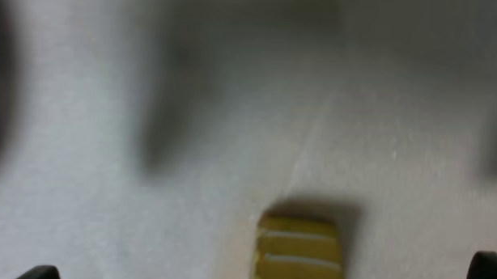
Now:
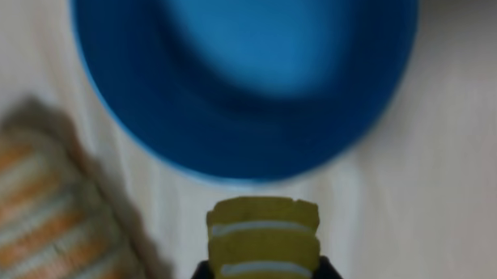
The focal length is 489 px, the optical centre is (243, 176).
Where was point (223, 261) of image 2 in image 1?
on the gripper
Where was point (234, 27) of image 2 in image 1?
out of view
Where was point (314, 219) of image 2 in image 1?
on the gripper
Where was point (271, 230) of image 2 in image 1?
moved
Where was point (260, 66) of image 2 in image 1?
out of view
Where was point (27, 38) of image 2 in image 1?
out of view
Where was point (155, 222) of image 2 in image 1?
out of view
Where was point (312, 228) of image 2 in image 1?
on the gripper
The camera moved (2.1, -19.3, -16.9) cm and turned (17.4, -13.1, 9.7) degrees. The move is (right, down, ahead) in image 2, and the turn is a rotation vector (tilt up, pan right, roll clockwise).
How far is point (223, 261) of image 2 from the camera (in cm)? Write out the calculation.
Match in image 1: it moves with the camera, so can't triangulate
Depth ≈ 9.9 cm
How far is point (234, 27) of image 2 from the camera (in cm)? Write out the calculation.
Match in image 1: out of view, so can't triangulate
Depth ≈ 21.3 cm
